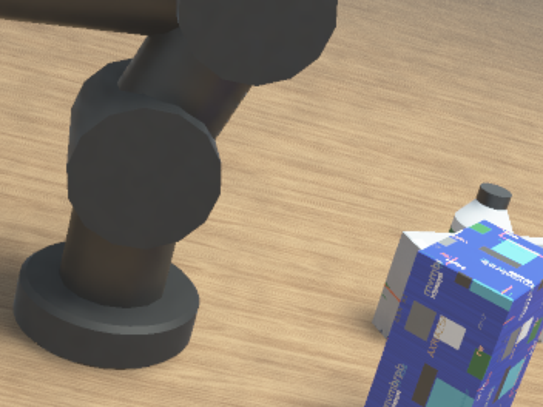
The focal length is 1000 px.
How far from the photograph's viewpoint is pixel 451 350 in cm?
59.2

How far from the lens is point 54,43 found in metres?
1.321

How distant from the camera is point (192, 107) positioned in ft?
2.099

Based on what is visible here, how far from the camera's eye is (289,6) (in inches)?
23.81

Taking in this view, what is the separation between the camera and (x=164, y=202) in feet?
2.128

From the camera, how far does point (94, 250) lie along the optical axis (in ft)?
2.230
